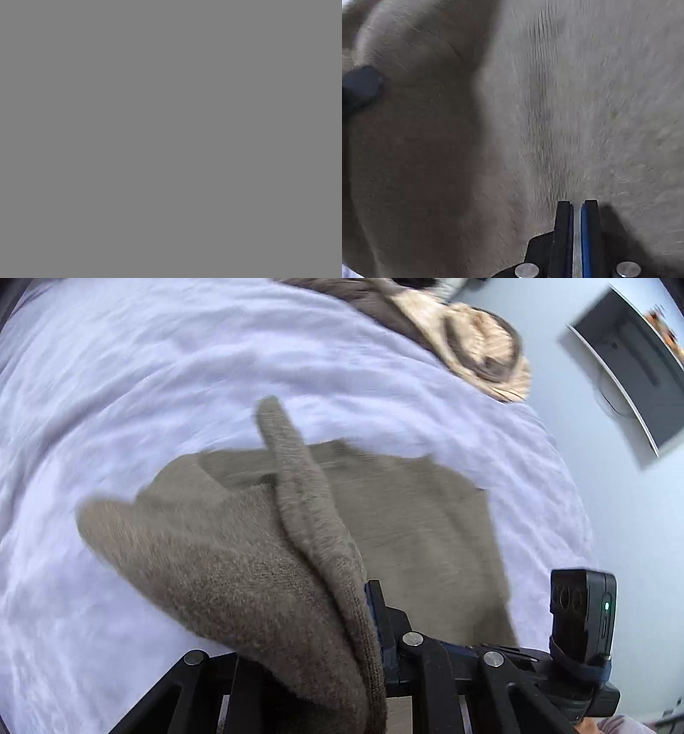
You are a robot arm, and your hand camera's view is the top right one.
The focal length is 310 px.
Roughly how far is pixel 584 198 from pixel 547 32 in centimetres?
8.6

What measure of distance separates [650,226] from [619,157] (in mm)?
30

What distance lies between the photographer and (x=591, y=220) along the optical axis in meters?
0.101

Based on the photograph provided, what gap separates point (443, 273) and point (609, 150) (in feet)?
0.337

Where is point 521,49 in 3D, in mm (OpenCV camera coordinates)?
(3, -48, 159)

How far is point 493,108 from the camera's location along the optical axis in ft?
0.522

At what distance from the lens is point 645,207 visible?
0.344 ft

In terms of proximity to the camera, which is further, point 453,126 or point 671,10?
point 453,126

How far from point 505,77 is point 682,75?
3.58 inches

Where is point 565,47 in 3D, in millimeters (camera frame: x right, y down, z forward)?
(24, -45, 142)

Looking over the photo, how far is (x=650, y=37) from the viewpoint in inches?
4.38

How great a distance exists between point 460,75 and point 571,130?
0.069 meters

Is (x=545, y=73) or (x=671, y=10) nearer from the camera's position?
(x=671, y=10)

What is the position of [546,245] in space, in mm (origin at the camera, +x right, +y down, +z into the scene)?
(10, 34, 94)

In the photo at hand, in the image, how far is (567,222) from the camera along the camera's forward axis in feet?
0.335

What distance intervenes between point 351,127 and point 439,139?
45 mm

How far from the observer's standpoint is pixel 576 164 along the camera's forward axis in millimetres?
128

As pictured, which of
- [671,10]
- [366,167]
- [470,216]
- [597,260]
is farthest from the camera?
[470,216]

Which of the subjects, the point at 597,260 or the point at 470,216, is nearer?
the point at 597,260

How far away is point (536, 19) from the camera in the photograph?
6.22 inches

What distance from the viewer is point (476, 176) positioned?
15.4 centimetres

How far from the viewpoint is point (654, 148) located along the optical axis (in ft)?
0.347

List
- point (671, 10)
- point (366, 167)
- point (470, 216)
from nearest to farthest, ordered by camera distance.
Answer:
point (671, 10) < point (366, 167) < point (470, 216)
